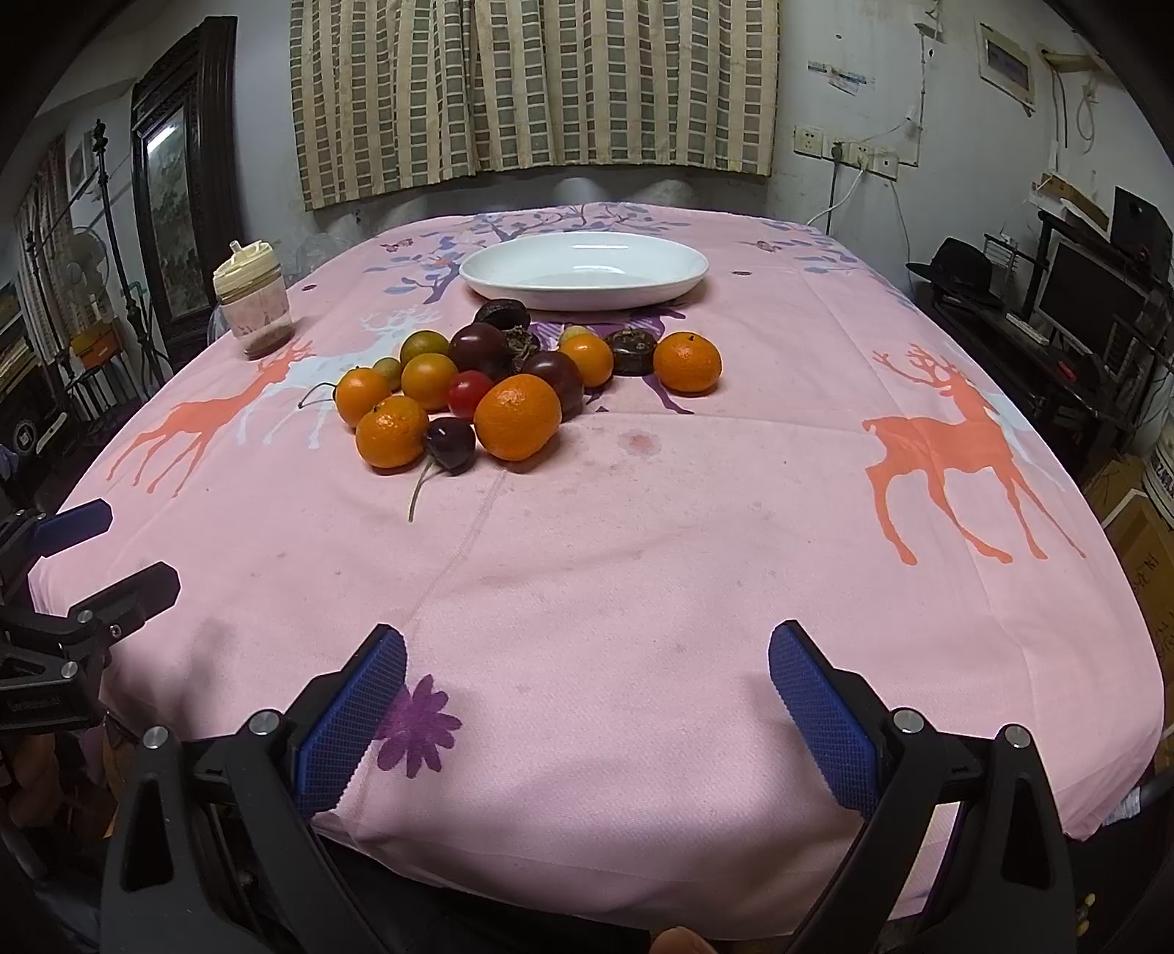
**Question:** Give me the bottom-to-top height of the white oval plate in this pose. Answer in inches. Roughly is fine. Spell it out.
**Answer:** two inches

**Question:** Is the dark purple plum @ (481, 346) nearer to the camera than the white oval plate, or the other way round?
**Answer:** the dark purple plum

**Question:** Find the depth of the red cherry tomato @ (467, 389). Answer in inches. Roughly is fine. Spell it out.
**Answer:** ten inches

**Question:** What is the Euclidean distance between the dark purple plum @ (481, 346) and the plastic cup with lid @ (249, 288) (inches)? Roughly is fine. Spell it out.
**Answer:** twelve inches

